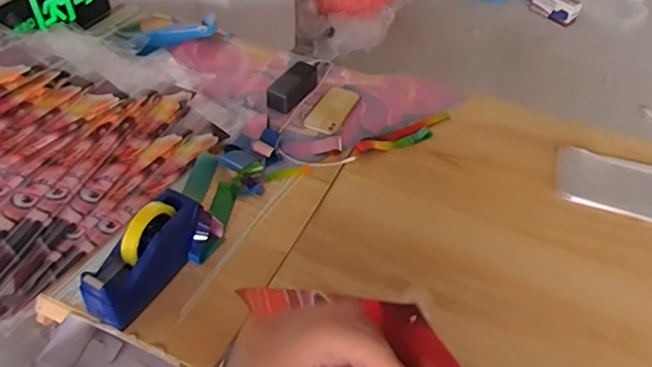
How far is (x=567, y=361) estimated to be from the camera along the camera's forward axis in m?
0.785

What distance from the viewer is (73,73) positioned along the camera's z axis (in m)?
0.961

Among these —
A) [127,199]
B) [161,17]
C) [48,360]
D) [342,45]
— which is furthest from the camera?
[342,45]

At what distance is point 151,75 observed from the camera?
3.545 feet

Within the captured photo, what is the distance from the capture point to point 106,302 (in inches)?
28.72

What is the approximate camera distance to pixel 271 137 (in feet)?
3.454

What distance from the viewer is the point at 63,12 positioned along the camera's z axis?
1.232 meters

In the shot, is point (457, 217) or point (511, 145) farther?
point (511, 145)

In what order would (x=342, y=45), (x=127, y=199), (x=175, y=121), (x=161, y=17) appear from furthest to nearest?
1. (x=342, y=45)
2. (x=161, y=17)
3. (x=175, y=121)
4. (x=127, y=199)

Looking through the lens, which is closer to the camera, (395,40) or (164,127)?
(164,127)

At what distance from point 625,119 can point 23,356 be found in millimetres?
2104

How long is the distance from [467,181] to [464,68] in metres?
1.363

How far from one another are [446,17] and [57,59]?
6.150 ft

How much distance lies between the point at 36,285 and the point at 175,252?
0.697 feet

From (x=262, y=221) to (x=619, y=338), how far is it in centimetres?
59.8

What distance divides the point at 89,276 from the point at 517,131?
2.740ft

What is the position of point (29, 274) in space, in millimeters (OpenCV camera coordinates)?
(-448, 137, 798)

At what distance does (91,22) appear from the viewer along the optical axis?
1.312 meters

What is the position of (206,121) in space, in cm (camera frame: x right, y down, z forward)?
(-23.7, -12.3, 105.0)

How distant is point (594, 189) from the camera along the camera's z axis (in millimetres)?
982

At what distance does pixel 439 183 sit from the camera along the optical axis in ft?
3.280

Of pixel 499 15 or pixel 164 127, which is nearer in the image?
pixel 164 127

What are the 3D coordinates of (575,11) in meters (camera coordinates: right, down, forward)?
(1.103, -0.760, 2.333)
